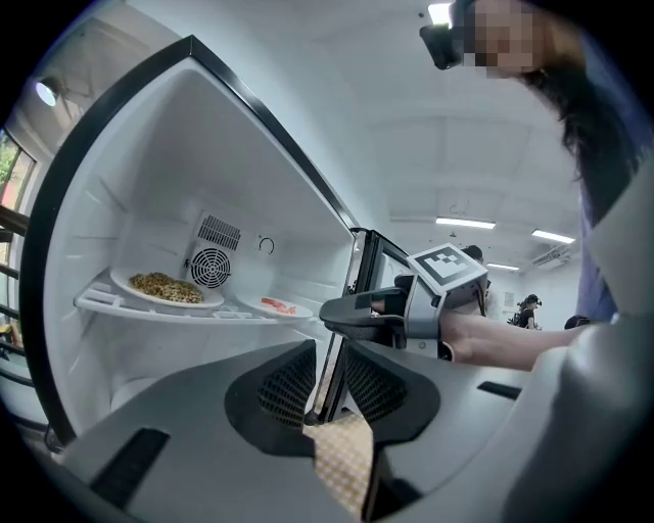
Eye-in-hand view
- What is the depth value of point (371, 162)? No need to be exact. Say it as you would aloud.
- two thousand five hundred sixty-three millimetres
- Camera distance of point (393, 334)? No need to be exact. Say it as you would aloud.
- one hundred fifty-nine millimetres
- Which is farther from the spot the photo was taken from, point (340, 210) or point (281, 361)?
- point (340, 210)
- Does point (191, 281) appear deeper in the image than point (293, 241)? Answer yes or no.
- no
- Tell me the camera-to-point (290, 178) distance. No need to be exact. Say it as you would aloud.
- one hundred seventy-seven millimetres
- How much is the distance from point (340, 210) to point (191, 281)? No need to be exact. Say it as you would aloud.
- three hundred six millimetres
